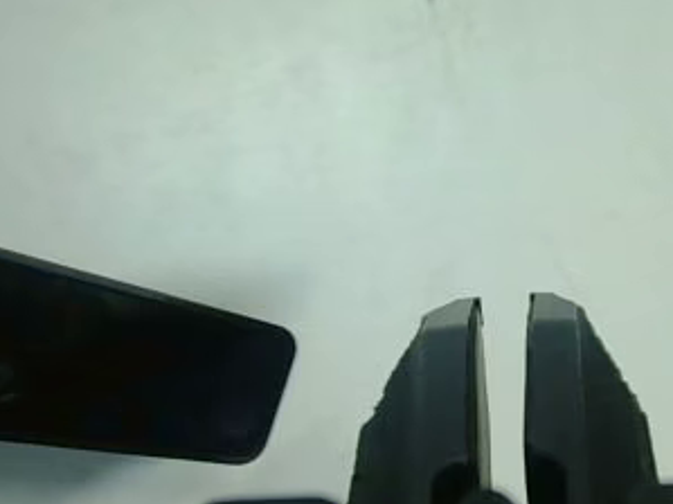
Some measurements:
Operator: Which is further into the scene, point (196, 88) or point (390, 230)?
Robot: Point (390, 230)
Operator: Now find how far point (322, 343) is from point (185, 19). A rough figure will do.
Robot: 0.07m
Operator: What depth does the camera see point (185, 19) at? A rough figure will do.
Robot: 0.14m
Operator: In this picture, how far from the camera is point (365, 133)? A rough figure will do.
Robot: 0.16m
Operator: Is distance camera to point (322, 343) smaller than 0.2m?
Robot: Yes
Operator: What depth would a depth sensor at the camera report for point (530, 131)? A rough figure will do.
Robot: 0.18m
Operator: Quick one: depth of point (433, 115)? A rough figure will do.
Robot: 0.17m
